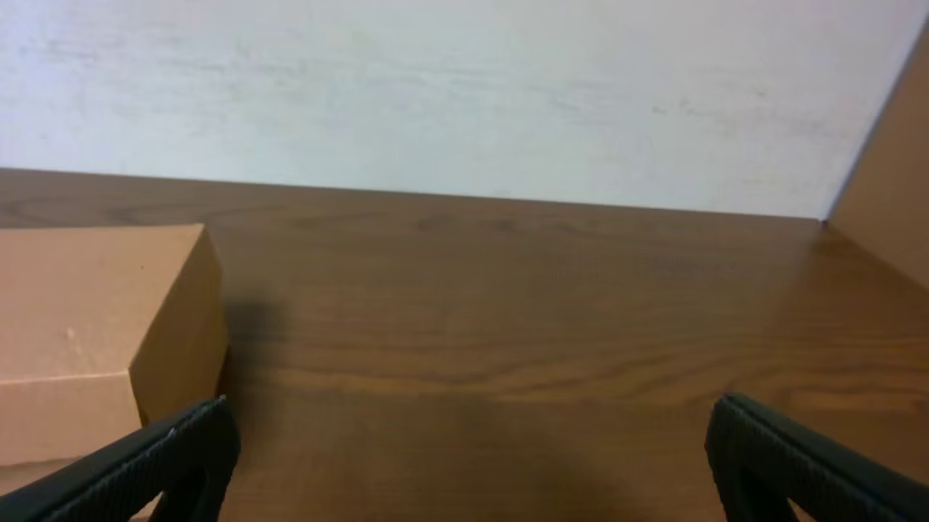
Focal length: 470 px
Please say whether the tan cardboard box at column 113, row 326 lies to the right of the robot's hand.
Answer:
no
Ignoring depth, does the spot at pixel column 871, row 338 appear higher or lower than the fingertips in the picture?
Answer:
higher
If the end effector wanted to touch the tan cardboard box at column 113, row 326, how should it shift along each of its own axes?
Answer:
left 6.0 inches, down 1.6 inches, forward 4.0 inches
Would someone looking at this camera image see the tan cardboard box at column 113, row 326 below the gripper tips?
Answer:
no
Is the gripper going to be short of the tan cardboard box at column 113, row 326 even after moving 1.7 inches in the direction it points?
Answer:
yes
